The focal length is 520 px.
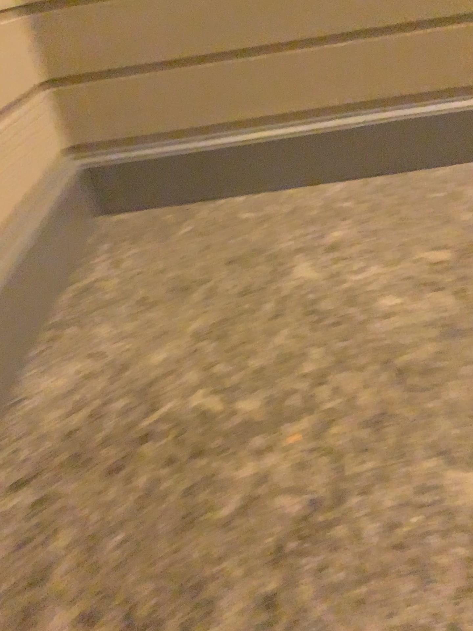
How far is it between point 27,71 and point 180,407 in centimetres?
140

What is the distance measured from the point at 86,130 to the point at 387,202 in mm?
1446

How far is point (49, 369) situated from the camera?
5.35 feet

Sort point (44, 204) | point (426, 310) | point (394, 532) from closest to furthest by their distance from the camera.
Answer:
point (394, 532) < point (426, 310) < point (44, 204)

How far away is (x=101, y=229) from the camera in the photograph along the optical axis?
2.45 metres

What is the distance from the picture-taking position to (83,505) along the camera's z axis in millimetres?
1199

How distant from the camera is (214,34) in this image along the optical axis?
2.31 m

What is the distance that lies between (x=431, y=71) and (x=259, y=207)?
0.98 m

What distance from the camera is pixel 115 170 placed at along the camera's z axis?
2.57m

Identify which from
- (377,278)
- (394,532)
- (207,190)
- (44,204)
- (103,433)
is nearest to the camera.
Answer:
(394,532)

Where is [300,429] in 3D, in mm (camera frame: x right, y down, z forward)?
(161, 297, 1295)

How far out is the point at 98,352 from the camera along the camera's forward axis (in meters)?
1.69

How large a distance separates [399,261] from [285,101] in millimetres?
1051

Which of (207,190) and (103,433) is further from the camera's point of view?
(207,190)

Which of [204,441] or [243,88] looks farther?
[243,88]

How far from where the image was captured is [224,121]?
250 centimetres

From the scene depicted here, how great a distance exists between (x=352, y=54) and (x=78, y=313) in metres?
1.65

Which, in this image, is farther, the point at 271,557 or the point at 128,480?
the point at 128,480

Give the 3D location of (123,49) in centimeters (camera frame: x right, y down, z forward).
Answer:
(-50, -117, 235)

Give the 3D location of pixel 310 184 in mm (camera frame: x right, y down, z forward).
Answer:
(374, -616, 2605)

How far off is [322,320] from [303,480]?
0.61 m

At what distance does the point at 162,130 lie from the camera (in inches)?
99.4

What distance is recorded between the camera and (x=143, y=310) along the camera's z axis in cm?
186
